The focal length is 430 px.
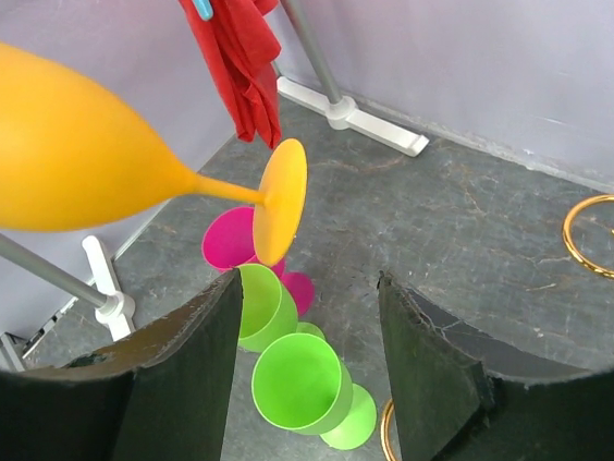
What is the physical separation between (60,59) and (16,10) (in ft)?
0.256

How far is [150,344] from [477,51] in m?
0.546

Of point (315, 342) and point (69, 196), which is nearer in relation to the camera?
point (69, 196)

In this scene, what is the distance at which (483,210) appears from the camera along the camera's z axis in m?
0.577

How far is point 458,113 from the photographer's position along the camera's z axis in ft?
2.017

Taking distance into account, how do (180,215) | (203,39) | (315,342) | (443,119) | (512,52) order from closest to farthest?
(315,342) → (203,39) → (512,52) → (443,119) → (180,215)

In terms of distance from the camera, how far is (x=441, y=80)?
0.588 m

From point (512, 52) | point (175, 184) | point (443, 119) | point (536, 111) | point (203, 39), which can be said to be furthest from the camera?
point (443, 119)

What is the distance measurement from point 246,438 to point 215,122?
2.047 feet

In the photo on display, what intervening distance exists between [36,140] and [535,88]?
1.690 ft

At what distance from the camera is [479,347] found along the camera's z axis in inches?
3.20

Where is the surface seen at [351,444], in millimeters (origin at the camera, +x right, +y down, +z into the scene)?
(50, 241, 475)

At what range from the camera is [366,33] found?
2.037 feet

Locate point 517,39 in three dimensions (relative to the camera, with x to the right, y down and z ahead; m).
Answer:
(0.233, -0.211, 0.464)

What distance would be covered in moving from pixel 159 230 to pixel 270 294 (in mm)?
375

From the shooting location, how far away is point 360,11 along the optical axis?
596 millimetres

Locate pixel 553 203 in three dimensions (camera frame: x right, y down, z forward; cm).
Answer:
(32.4, -3.6, 54.9)

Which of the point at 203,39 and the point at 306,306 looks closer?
the point at 203,39

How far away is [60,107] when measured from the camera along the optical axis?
0.569 ft

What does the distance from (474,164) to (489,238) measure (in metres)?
0.129

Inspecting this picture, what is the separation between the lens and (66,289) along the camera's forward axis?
2.018 ft

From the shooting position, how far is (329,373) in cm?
42.7
